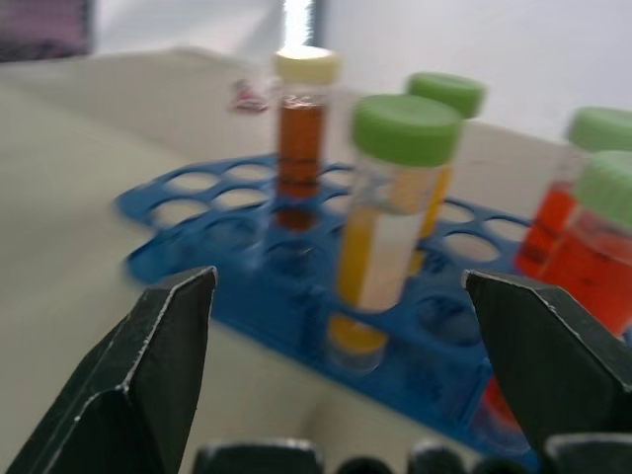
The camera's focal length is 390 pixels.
Q: Camera-wise, the yellow tube near (395, 243) or the point at (289, 281), which is closer?
(A) the yellow tube near (395, 243)
(B) the point at (289, 281)
A: (A) the yellow tube near (395, 243)
Q: Is the point at (297, 323) out past 81 mm from the camera?
(A) Yes
(B) No
A: (A) Yes
Q: the depth at the point at (279, 356)?
(A) 190 mm
(B) 269 mm
A: (A) 190 mm
Q: Distance of the point at (511, 357) from the lens?
(A) 134 mm
(B) 81 mm
A: (B) 81 mm
Q: Tell me: the point at (487, 265) or the point at (156, 312), which is nearer the camera?
(A) the point at (156, 312)
(B) the point at (487, 265)
A: (A) the point at (156, 312)
